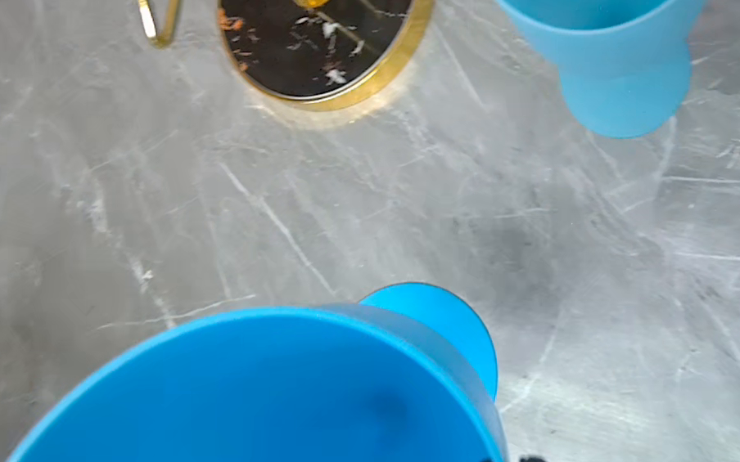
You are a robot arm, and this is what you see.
Query: Let me know the depth of the spot at pixel 134,45.
Result: About 472 millimeters.
Query: Which one is less deep in the scene, the spot at pixel 236,203 or the spot at pixel 480,250?
Result: The spot at pixel 480,250 sits closer.
Query: I'm trying to figure out if the spot at pixel 704,302 or the spot at pixel 75,302 is closer to the camera. Which?
Result: The spot at pixel 704,302 is nearer the lens.
Query: Has the spot at pixel 182,293 got more than 200 millimeters of space between it and the camera?
Result: Yes
Query: Between the spot at pixel 182,293 and the spot at pixel 236,203, what's the distance?
Result: About 70 millimeters apart.
Query: How far apart, point to point, are the spot at pixel 134,45 and the spot at pixel 75,302?
Result: Approximately 184 millimeters.
Query: From the camera's point of view, is the spot at pixel 595,375 more than 440 millimeters away?
Result: No
